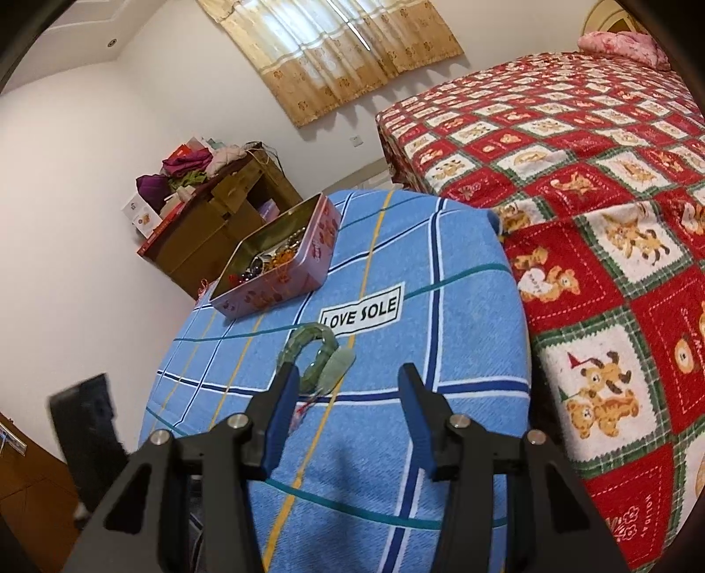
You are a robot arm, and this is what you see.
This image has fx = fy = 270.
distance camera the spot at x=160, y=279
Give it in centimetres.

132.1 centimetres.

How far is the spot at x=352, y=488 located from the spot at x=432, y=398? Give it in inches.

3.4 inches.

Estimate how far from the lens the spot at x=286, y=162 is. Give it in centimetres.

204.9 centimetres.

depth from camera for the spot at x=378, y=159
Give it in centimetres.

204.6 centimetres.

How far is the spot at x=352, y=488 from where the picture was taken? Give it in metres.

0.128 metres.

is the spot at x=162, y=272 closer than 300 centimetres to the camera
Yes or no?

Yes.

